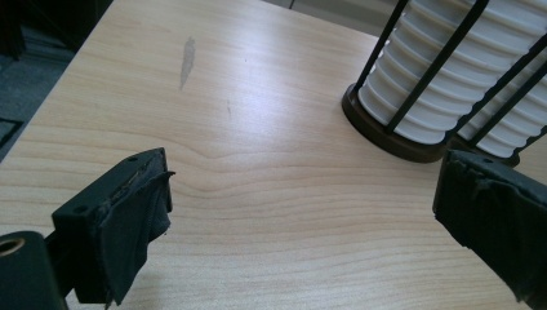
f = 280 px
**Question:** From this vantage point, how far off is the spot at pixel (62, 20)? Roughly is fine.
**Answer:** It's roughly 118 centimeters from the lens.

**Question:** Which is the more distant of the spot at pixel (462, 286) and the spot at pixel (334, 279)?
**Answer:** The spot at pixel (462, 286), I'd say.

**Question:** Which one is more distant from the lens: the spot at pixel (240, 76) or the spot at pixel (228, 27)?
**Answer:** Looks like the spot at pixel (228, 27).

